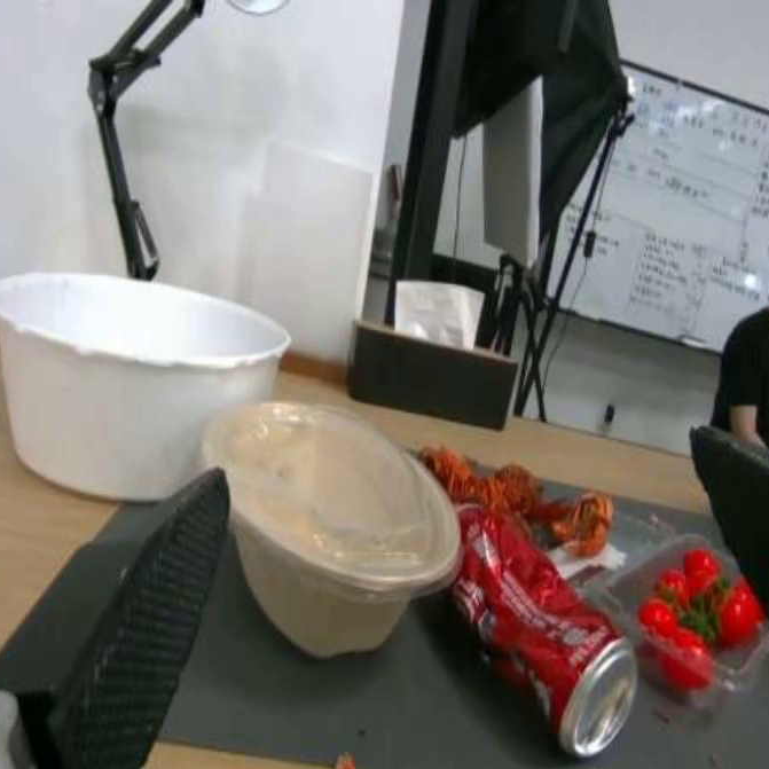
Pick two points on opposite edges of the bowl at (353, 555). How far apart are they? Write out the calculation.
Actual size ≈ 16.8 cm
Endpoints: (301, 404), (383, 642)
Size in pixels = √((383 − 301)² + (642 − 404)²) = 252 px
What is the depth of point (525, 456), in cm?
72.4
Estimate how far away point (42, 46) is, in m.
0.744
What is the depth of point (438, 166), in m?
0.944
